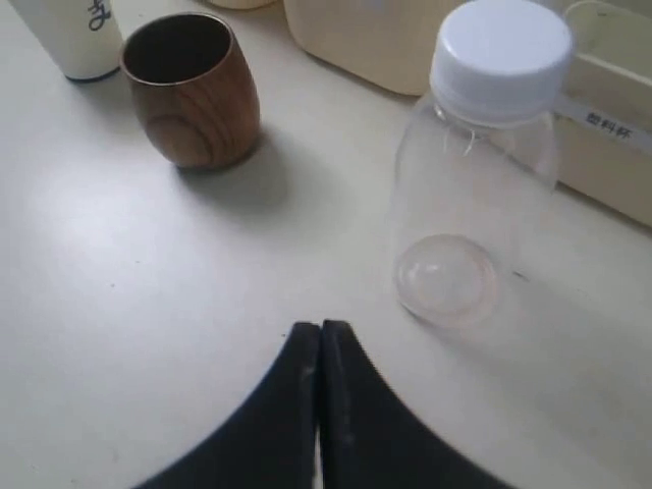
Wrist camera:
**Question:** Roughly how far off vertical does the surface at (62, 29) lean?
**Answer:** 9 degrees

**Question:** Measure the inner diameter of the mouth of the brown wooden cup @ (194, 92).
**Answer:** 63 mm

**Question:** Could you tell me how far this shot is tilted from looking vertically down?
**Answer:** 33 degrees

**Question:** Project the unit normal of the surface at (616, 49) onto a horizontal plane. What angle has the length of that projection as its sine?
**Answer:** 85 degrees

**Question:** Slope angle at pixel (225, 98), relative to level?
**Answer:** 83 degrees

